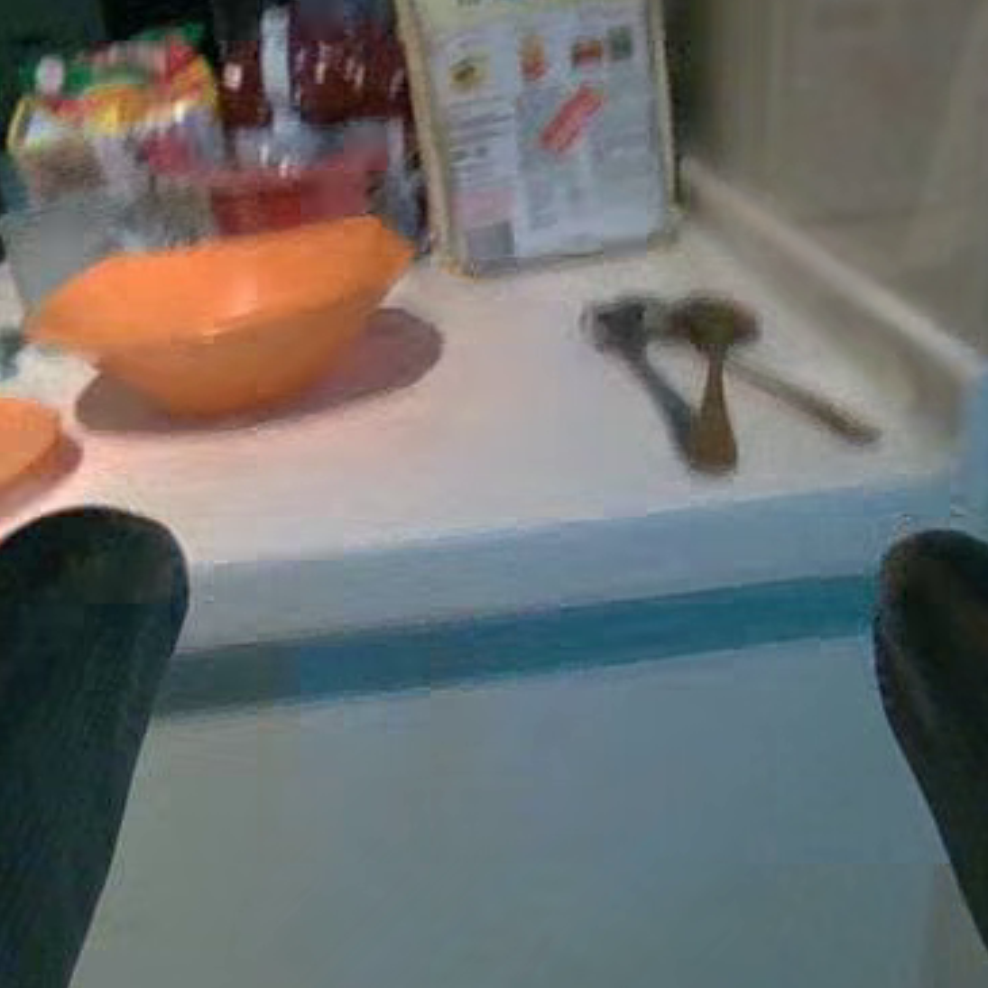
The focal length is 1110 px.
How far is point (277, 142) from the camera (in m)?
0.752
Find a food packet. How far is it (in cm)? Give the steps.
Location: (529, 12)
Edges: (413, 77), (661, 35)
Size in pixels = sqrt((661 - 413)^2 + (77 - 35)^2) = 252 px
True size ≈ 14.6 cm
Depth = focal length * true size / size in pixels = 1110 * 14.6 / 252 = 64.3 cm
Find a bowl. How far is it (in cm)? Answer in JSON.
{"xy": [198, 350], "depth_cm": 45.9}
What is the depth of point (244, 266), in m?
0.609
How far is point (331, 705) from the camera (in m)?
0.430
